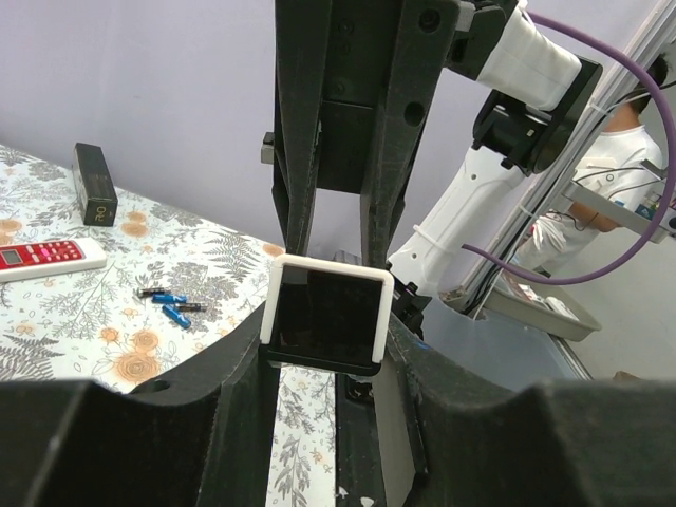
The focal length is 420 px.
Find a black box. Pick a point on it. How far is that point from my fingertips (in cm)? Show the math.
Where the fingertips would meet: at (325, 307), depth: about 14.9 cm
Black box: at (95, 189), depth: about 61.5 cm
Ahead = object depth - fingertip depth = 61.5 - 14.9 = 46.6 cm
Right of the fingertips: about -34.9 cm
Down from the fingertips: about -11.9 cm
Distance = sqrt(ahead^2 + right^2 + down^2) = sqrt(46.6^2 + (-34.9)^2 + (-11.9)^2) = 59.4 cm
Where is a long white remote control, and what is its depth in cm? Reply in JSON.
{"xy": [67, 256], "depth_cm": 51.9}
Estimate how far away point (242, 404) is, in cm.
8.0
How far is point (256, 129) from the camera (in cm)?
73.7
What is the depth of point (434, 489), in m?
0.064
